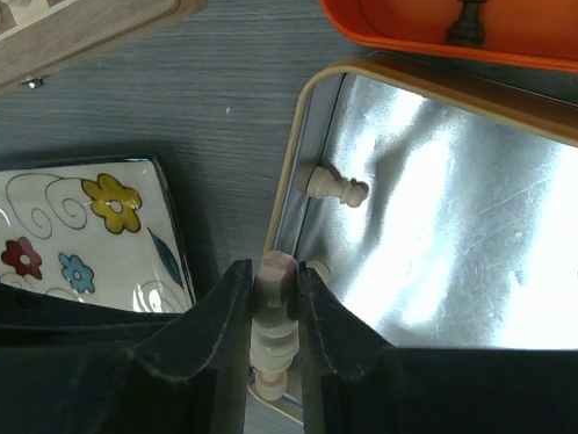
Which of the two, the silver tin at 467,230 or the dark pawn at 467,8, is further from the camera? the silver tin
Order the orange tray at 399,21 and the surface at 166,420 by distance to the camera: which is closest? the surface at 166,420
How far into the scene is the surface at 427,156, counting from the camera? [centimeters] 21.5 centimeters
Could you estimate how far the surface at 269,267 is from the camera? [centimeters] 13.5 centimeters
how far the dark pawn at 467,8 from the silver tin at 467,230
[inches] 3.9 inches
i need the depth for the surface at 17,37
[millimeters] 263 millimeters
